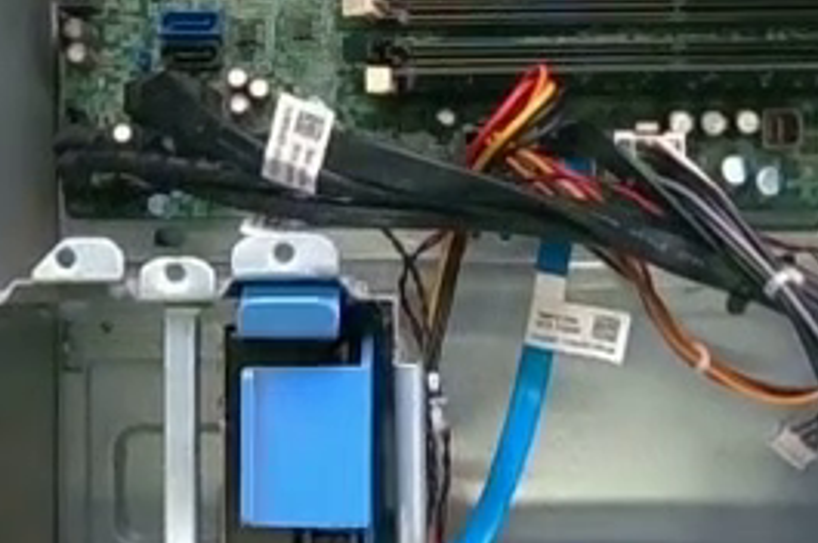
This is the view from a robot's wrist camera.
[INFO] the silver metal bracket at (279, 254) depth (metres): 0.202
